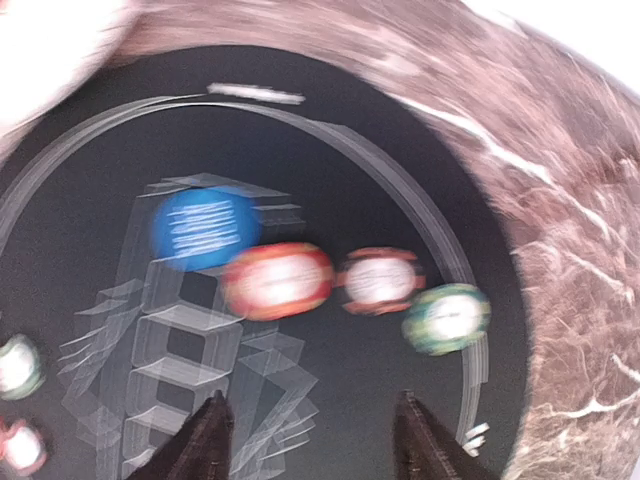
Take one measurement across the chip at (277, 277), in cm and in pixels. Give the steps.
Real span ≈ 4.1 cm
Opposite edges: (273, 245), (284, 316)
Span in pixels = √((284 − 273)² + (316 − 245)²) = 72 px
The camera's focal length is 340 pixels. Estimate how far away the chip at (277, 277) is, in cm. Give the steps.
Distance from the camera = focal length × real span / span in pixels = 340 × 4.1 / 72 = 19.4 cm
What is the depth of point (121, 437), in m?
0.19
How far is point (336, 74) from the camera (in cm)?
22.4
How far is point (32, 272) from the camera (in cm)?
19.8
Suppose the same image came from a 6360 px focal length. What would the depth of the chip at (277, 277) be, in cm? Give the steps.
Distance from the camera = focal length × real span / span in pixels = 6360 × 4.1 / 72 = 362.2 cm
